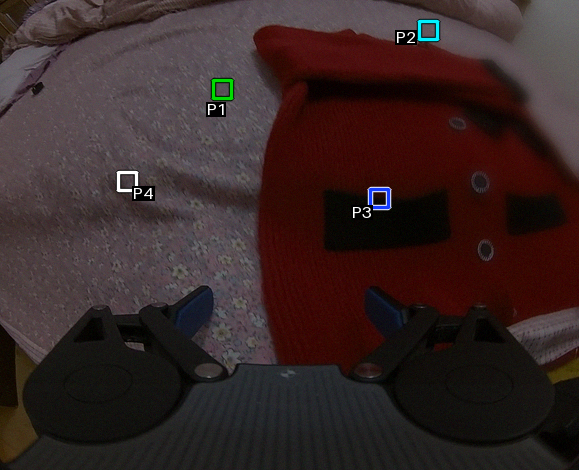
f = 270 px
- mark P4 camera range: 19.9 cm.
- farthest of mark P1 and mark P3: Mark P1.
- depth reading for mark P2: 43.4 cm.
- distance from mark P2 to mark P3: 54.0 cm.
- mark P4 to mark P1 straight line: 14.8 cm.
